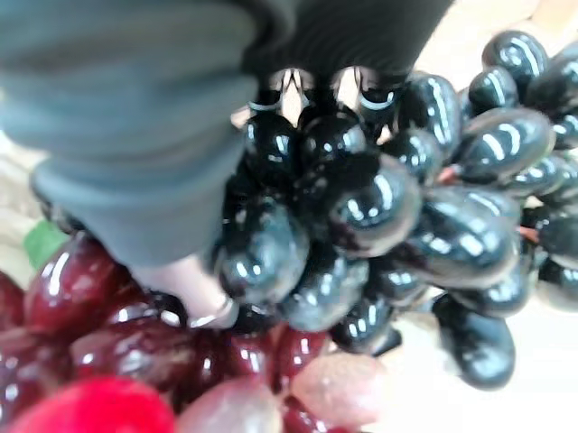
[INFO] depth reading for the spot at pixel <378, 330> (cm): 9
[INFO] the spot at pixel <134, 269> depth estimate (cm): 7
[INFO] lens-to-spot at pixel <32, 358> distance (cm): 8
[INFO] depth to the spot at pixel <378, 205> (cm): 6
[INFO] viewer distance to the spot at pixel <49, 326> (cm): 9
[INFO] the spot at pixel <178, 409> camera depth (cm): 9
